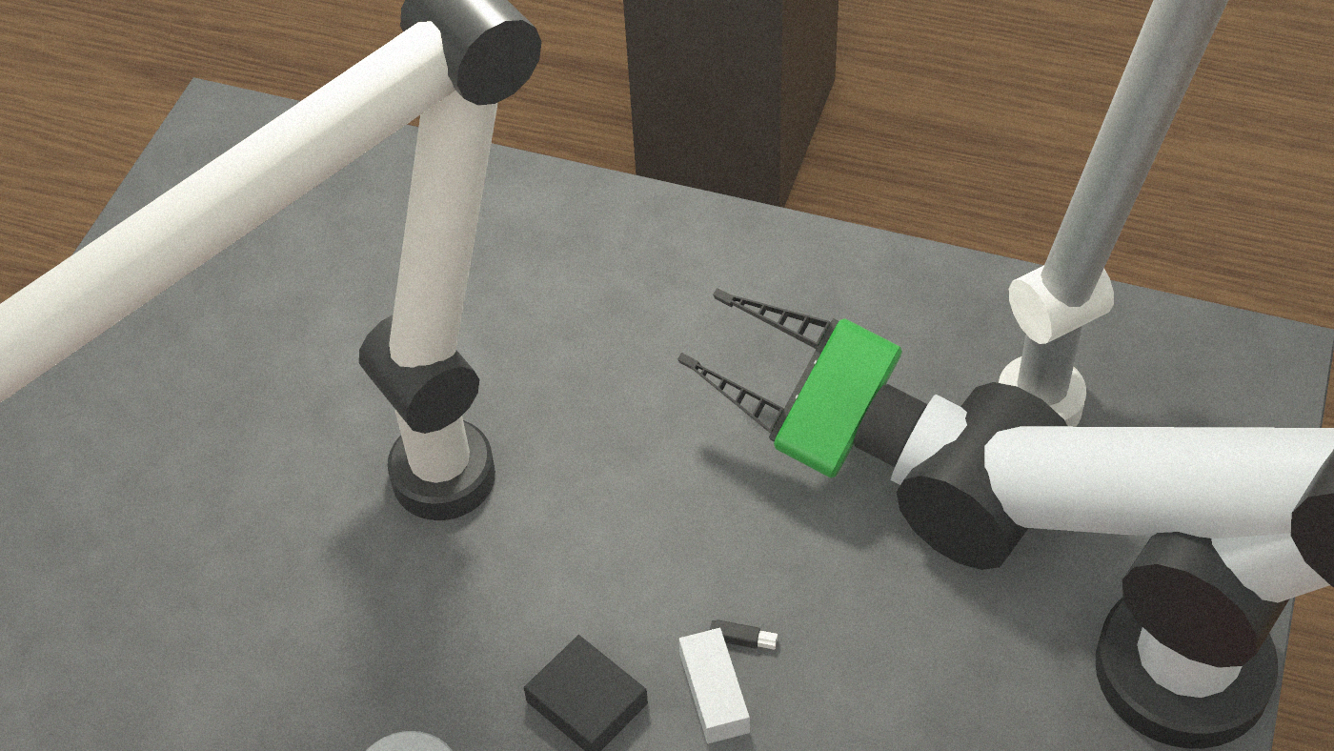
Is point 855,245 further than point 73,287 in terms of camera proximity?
Yes

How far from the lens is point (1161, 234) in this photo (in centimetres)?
271.6

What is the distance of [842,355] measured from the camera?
1.60 metres

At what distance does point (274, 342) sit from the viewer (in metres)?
1.79

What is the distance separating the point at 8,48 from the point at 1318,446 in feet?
7.91

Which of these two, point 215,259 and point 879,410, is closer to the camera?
point 879,410

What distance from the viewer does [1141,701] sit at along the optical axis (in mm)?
1490

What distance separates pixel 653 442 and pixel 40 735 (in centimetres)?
57.8

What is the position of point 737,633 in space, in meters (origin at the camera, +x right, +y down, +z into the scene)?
(0.059, 0.215, 1.567)

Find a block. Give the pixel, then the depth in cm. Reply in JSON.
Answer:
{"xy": [714, 685], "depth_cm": 152.0}

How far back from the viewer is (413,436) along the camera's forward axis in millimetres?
1592

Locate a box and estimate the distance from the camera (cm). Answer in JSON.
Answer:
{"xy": [586, 695], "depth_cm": 152.0}

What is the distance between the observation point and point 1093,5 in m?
3.01

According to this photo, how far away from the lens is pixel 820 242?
1.84m

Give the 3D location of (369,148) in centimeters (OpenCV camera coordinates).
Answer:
(-20.8, -15.9, 131.2)

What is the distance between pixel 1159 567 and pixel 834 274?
1.807 feet

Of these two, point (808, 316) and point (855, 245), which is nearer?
point (808, 316)

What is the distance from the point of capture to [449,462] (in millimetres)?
1625

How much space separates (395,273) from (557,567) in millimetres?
380
